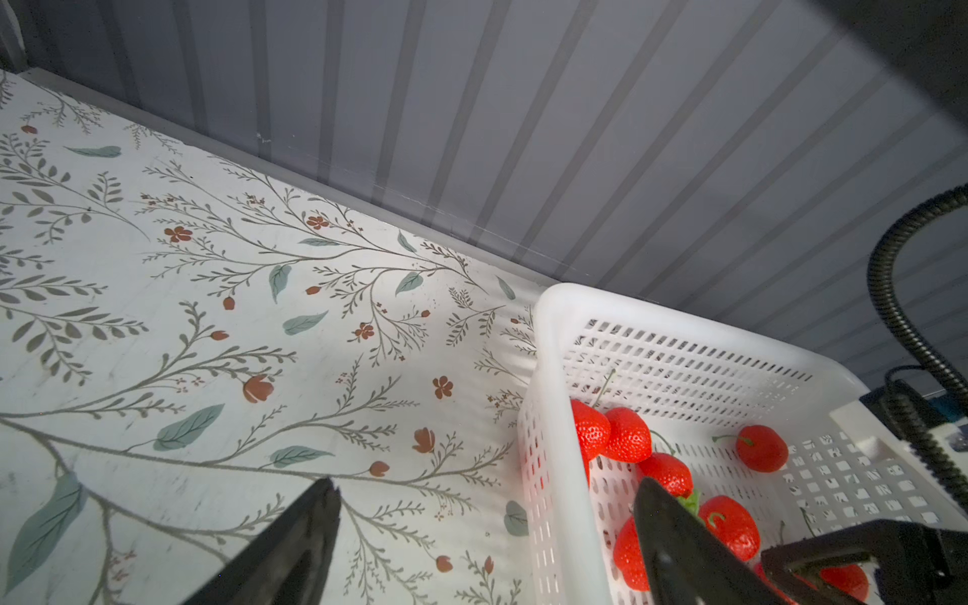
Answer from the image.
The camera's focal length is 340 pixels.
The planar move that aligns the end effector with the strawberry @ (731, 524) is 174mm to the right and 150mm down.
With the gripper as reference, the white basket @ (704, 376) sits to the right.
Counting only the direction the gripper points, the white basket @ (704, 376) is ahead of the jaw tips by 159mm.
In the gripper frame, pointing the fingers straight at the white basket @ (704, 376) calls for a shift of 180mm to the right and 88mm down.
